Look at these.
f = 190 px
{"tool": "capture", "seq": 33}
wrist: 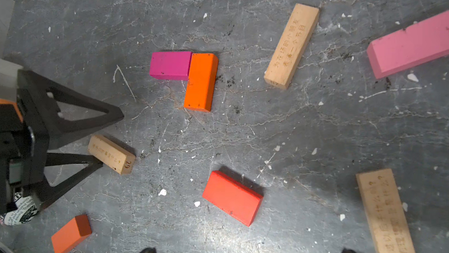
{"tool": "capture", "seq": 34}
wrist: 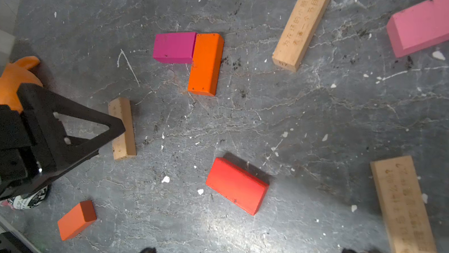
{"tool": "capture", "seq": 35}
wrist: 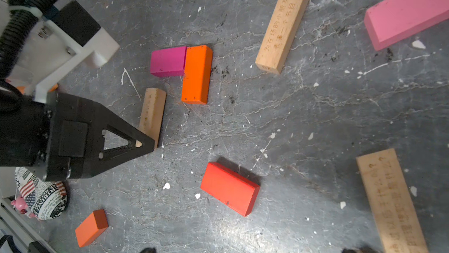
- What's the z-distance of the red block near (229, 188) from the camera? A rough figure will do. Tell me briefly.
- Depth: 192mm.
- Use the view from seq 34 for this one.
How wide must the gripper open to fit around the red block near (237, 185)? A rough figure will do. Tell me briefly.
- Approximately 32mm.
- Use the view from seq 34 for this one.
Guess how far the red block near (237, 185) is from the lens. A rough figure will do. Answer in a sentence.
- It's about 186mm away.
